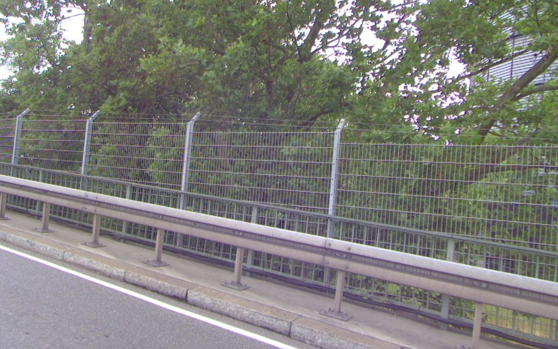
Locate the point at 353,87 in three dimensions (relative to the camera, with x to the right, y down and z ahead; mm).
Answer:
(1355, -1552, 8149)

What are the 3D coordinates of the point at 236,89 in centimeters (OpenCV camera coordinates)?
(-83, -158, 824)

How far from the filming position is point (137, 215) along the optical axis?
19.8 ft

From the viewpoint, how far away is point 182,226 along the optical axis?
223 inches

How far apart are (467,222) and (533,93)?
356cm

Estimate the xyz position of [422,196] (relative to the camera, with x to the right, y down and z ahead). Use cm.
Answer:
(201, 30, 633)

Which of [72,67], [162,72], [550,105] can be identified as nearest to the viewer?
[162,72]

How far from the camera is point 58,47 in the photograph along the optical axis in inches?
478

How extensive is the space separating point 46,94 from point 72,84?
0.86 metres

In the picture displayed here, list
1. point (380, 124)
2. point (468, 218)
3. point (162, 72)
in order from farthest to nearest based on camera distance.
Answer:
point (162, 72) > point (380, 124) > point (468, 218)

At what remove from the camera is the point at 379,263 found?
15.2 feet

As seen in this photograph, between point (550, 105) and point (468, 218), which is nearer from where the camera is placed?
point (468, 218)

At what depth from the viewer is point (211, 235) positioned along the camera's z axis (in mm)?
5432

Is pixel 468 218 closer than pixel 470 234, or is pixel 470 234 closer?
pixel 468 218

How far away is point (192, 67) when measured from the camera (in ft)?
25.3

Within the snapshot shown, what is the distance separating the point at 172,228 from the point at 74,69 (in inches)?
375

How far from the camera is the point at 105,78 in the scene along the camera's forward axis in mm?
11686

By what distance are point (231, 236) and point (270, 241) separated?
0.52 metres

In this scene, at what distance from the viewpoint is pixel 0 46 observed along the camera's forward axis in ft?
56.8

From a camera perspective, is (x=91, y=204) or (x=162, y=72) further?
(x=162, y=72)

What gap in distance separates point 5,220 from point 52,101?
19.4ft

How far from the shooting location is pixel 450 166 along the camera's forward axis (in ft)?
21.3

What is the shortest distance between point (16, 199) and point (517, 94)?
992 centimetres
